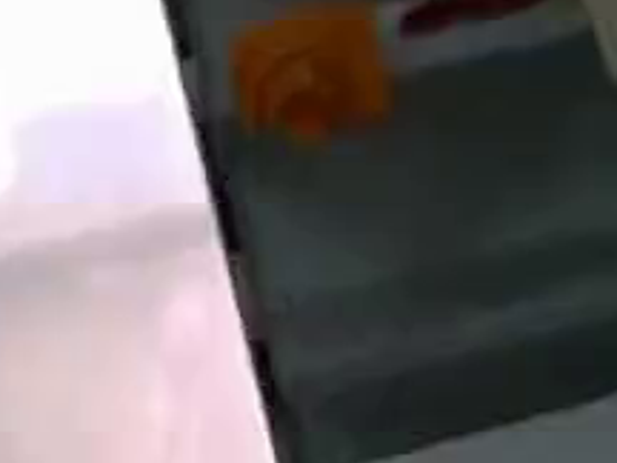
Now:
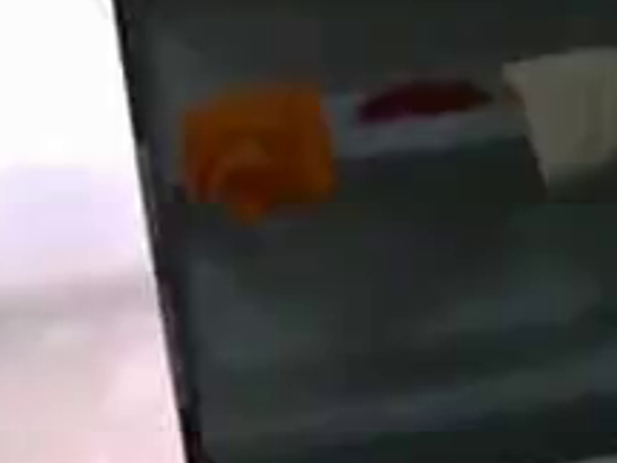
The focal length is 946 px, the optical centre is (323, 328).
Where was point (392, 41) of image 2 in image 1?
out of view
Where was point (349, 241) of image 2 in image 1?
[406, 157]
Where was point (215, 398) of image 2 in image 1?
[284, 330]
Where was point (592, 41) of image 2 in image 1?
out of view
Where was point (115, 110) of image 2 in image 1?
[153, 40]
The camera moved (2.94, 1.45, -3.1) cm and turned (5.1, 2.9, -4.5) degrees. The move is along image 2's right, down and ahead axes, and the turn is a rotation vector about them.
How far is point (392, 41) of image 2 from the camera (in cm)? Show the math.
Match in image 1: out of view, so can't triangulate
Depth ≈ 158.2 cm
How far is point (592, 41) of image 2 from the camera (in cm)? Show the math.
Match in image 1: out of view, so can't triangulate
Depth ≈ 163.6 cm
